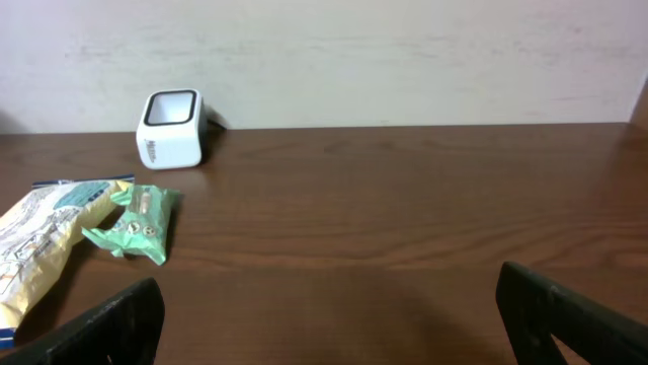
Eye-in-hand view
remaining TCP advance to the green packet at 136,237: 199 mm
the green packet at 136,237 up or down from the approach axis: Down
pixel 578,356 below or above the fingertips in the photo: Below
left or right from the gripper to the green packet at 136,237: Left
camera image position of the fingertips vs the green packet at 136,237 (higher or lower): Lower
